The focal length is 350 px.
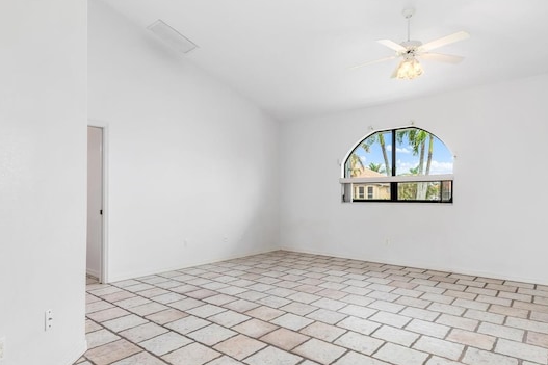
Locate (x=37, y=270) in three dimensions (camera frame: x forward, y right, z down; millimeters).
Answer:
(2004, -1370, 515)

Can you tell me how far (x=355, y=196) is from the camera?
21.4 feet

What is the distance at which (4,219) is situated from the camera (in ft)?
5.75

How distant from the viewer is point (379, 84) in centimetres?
531

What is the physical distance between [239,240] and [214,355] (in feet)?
13.5

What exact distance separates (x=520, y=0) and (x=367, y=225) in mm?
3891

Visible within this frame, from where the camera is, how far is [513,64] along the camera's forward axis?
440cm

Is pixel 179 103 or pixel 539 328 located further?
pixel 179 103

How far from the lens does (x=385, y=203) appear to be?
6.01 metres

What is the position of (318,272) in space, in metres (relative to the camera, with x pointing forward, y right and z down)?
(5.22, 0.69, 1.39)

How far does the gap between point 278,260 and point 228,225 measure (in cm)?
112

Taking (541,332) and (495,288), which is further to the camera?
(495,288)

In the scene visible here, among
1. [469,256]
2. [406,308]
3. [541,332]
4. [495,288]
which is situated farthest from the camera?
[469,256]

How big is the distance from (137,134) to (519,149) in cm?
533

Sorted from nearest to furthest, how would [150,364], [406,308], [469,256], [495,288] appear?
[150,364], [406,308], [495,288], [469,256]

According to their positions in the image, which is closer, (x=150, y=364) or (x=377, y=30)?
(x=150, y=364)

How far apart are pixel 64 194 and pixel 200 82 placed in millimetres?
3991

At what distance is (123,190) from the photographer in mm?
4802

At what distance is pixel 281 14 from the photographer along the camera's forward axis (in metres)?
4.02

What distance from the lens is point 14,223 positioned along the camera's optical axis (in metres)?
1.82

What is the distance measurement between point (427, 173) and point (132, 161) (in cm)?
459

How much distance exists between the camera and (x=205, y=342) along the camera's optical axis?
2.68m

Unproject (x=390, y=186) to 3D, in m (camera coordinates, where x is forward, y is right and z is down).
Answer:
(6.06, 2.05, 0.08)
